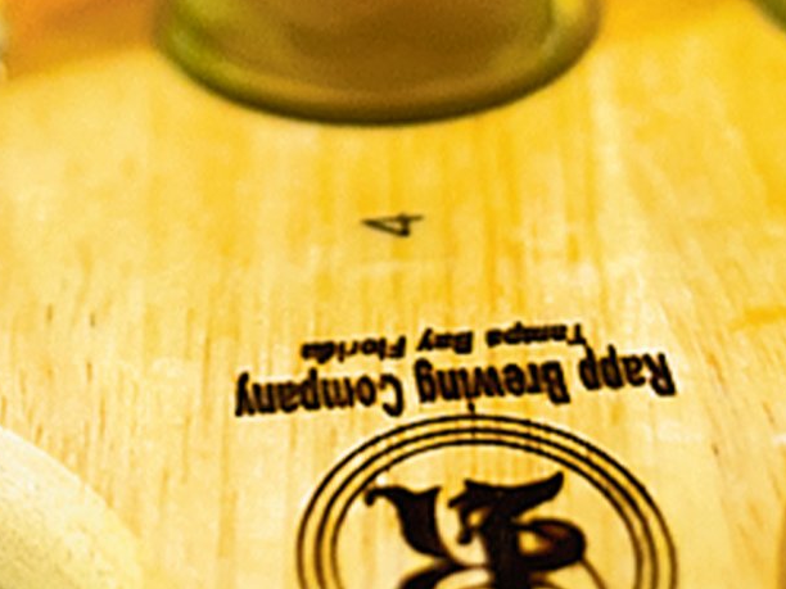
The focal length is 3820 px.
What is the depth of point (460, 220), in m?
0.38
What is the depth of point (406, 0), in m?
0.40
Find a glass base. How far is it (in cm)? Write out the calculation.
Pixel: (364, 57)
Edge pixels: (157, 40), (574, 60)
Size in pixels = √((574 − 157)² + (60 − 40)²) = 417 px
Physical size ≈ 4.4 cm
Depth = focal length × physical size ÷ size in pixels = 3820 × 4.4 ÷ 417 = 40.3 cm
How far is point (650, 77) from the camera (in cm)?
40.7
